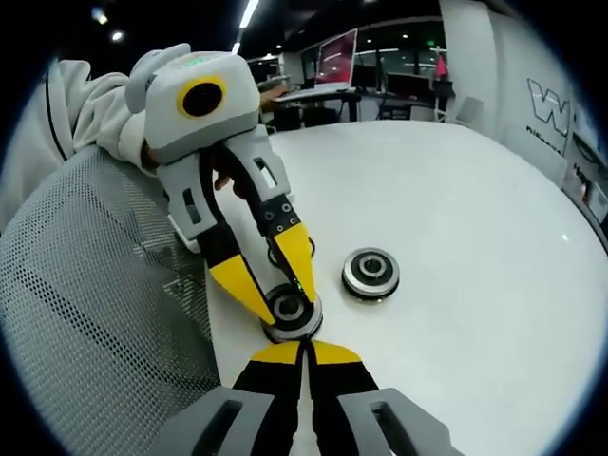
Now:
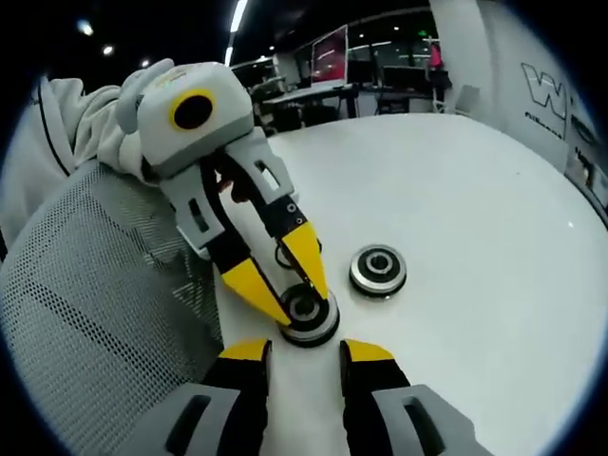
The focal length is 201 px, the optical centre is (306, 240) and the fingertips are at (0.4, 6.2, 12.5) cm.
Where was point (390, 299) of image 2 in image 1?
[382, 303]
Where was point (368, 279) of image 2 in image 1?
[360, 282]
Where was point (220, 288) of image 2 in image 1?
[210, 283]
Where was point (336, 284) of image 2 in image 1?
[328, 285]
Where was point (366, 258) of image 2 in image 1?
[359, 261]
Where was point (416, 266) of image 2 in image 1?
[408, 271]
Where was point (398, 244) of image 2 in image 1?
[392, 248]
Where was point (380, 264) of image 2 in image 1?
[373, 267]
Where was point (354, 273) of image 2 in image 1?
[347, 274]
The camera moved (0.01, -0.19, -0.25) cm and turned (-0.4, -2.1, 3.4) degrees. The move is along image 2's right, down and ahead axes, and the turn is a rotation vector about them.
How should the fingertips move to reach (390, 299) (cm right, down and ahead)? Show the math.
Same point in image 1: (382, 303)
Lens distortion: small
Without the rotation = (382, 303) rotated by (0.4, 2.1, -3.4) degrees = (394, 298)
Shift in x = 394 - 390 = 4 px, too small to triangulate
Depth ≈ 13.5 cm
Right of the camera ≈ 6.2 cm
Down from the camera ≈ 4.4 cm
From the fingertips = (right, down, depth) - fingertips = (6.2, 4.4, 13.5) - (0.4, 6.2, 12.5) = (5.8, -1.8, 1.0) cm
Between the fingers? no
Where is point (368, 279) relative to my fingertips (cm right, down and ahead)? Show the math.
Same point in image 1: (360, 282)
Lens distortion: small
Without the rotation = (360, 282) rotated by (0.4, 2.1, -3.4) degrees = (370, 277)
Shift in x = 370 - 368 = 2 px, too small to triangulate
Depth ≈ 13.1 cm
Right of the camera ≈ 4.2 cm
Down from the camera ≈ 2.7 cm
From the fingertips = (right, down, depth) - fingertips = (4.2, 2.7, 13.1) - (0.4, 6.2, 12.5) = (3.8, -3.5, 0.6) cm
Between the fingers? no
